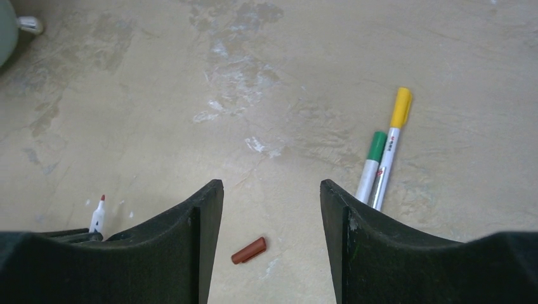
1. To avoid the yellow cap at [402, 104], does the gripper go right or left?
left
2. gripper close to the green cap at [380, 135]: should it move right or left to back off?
left
